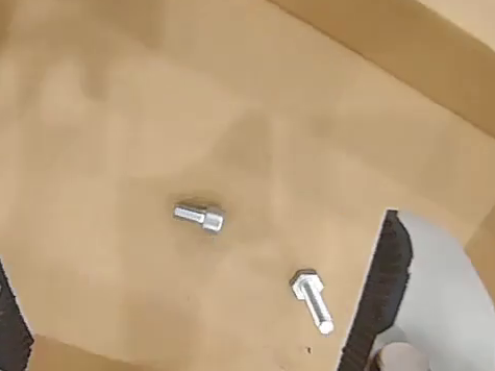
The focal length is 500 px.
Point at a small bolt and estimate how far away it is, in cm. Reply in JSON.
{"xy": [206, 215], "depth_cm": 22.0}
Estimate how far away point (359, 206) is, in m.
0.229
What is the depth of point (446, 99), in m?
0.203
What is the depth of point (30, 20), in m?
0.186
